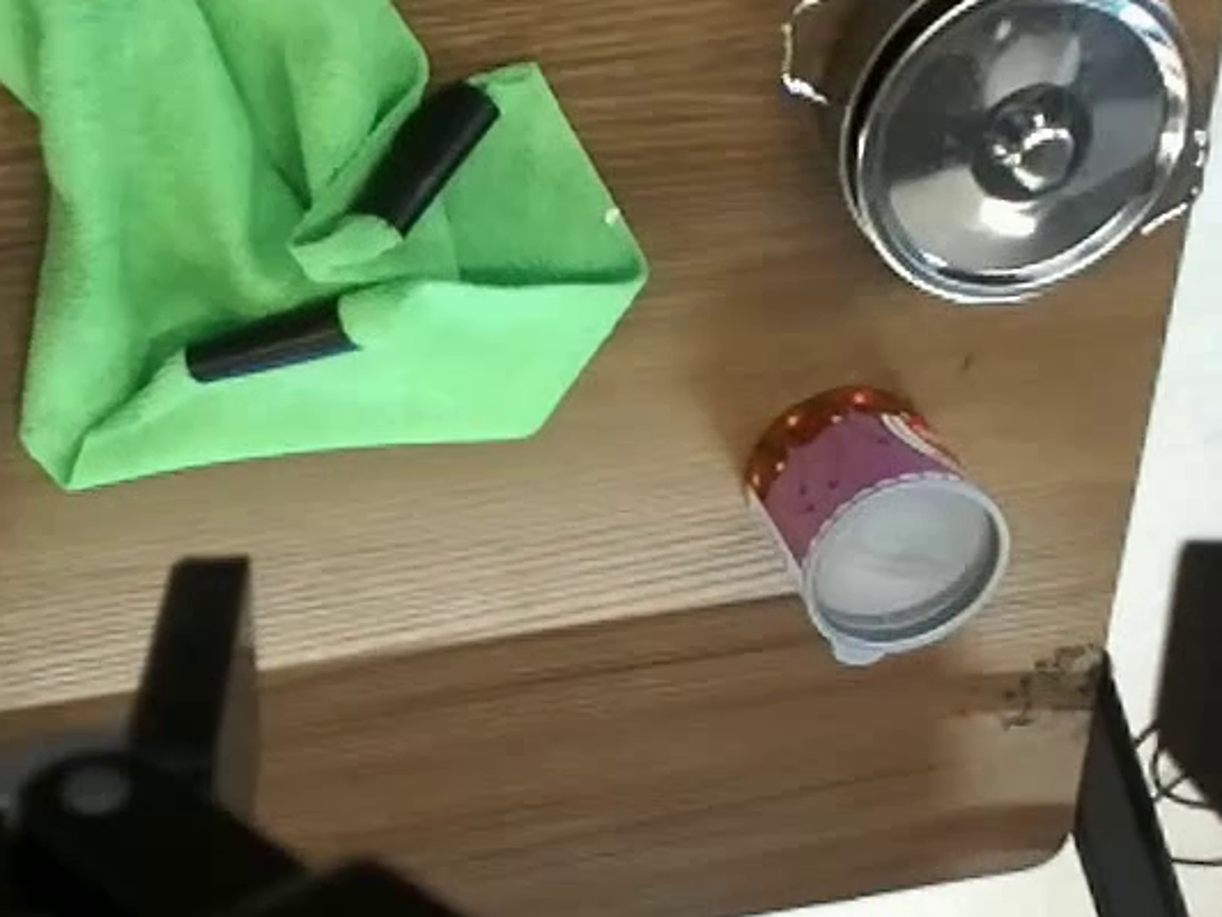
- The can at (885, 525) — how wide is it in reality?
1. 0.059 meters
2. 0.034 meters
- 1
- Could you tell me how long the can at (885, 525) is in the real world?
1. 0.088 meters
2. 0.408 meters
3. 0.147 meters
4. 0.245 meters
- 1
